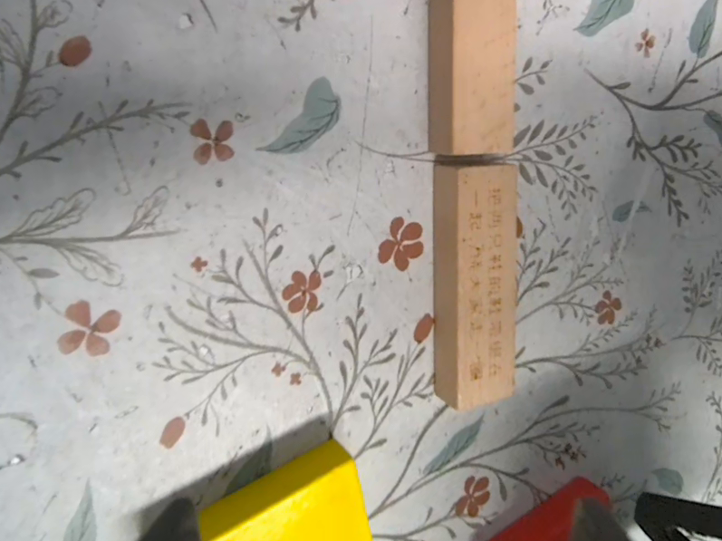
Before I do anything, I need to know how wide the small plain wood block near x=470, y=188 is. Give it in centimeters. roughly 2.8 cm
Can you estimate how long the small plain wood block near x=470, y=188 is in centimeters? roughly 7.5 cm
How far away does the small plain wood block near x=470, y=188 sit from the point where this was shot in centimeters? roughly 19.2 cm
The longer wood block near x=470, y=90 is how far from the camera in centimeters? roughly 18.7 cm
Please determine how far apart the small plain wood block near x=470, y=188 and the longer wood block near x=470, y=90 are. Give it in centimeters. roughly 2.9 cm
